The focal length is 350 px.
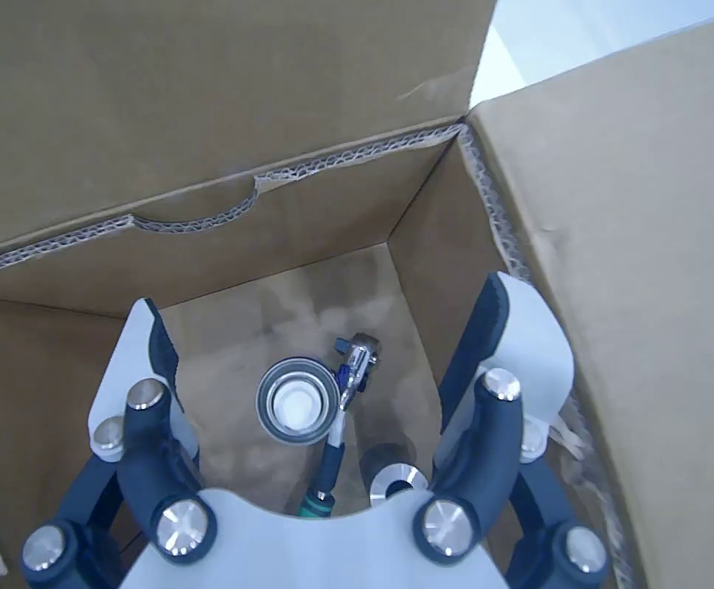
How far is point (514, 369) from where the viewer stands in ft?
0.273

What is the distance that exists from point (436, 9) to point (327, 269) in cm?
20.3

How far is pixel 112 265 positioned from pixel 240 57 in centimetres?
12.4

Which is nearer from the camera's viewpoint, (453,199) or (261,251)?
(453,199)

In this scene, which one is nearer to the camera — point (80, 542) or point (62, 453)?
point (80, 542)

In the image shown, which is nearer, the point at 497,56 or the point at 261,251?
the point at 261,251

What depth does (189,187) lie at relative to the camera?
0.422ft

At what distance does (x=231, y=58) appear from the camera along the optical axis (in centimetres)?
8.8

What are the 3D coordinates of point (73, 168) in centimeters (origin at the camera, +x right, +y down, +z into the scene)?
(-9.1, -3.9, 10.2)

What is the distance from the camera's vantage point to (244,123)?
0.361 feet

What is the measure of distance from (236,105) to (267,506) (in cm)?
26.7

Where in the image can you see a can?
(296, 400)

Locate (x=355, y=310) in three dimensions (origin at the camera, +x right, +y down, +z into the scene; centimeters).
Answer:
(-0.2, 1.5, 28.1)

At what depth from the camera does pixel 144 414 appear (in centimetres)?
7.9

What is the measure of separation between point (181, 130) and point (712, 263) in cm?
18.7

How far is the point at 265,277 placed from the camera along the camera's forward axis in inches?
10.91

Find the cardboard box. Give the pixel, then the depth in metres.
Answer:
[431, 236], 0.205 metres

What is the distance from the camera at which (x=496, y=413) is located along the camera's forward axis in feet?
0.250

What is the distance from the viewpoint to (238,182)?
0.135 m
